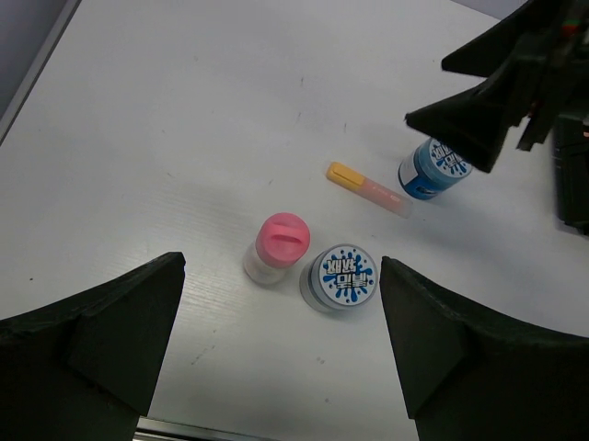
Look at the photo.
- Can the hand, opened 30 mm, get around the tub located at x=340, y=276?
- No.
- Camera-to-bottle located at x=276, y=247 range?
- The camera is 287 mm from the bottle located at x=276, y=247.
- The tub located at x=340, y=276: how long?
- around 87 mm
